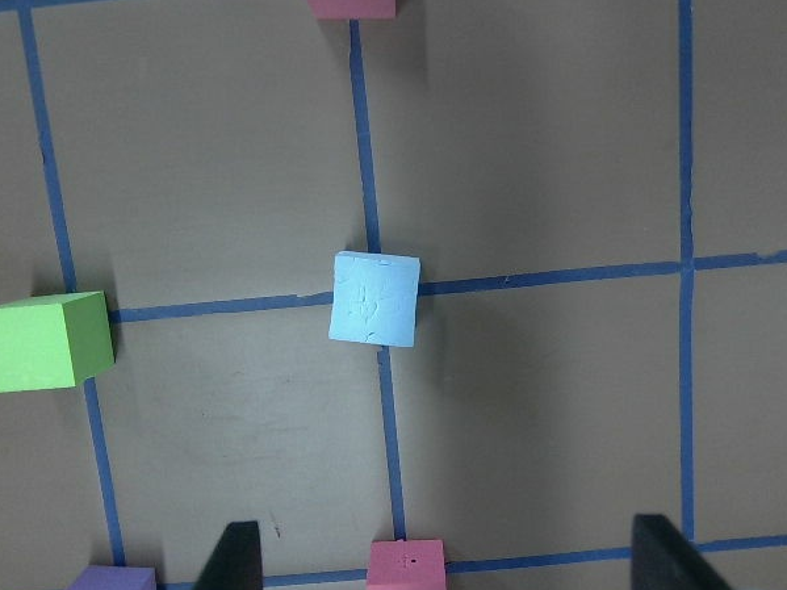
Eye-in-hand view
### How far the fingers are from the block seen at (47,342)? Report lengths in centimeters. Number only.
36.4

